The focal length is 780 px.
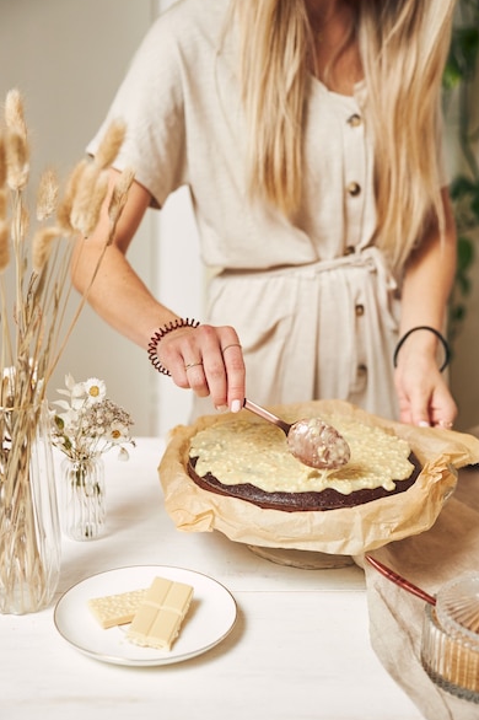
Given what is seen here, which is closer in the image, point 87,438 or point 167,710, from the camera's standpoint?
point 167,710

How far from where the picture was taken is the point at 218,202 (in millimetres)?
1664

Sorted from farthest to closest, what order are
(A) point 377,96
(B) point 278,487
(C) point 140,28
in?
(C) point 140,28 > (A) point 377,96 > (B) point 278,487

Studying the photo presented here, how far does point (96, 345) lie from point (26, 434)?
1745 millimetres

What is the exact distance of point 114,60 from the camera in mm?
2503

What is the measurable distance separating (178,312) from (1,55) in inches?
39.1

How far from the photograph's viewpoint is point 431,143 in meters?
1.70

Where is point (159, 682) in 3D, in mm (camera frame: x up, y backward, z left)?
(-336, -814, 84)

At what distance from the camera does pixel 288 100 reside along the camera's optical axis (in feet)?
5.16

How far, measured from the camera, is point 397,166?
1.68m

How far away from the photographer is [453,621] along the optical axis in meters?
0.79

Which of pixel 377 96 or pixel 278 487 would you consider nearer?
pixel 278 487

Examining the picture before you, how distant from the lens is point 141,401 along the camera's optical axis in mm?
2899

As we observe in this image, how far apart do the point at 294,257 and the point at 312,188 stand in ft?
0.49

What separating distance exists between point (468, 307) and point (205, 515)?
82.4 inches

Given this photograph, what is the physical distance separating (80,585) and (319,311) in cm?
92

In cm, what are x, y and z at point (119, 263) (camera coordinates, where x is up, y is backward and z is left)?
(18, -144, 22)

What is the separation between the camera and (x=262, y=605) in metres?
0.97

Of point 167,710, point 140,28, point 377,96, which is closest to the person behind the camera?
point 167,710

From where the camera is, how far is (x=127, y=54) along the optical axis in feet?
8.32

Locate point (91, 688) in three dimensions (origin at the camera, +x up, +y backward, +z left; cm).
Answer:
(-34, -80, 15)

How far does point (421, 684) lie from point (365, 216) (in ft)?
3.71

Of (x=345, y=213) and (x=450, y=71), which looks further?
(x=450, y=71)
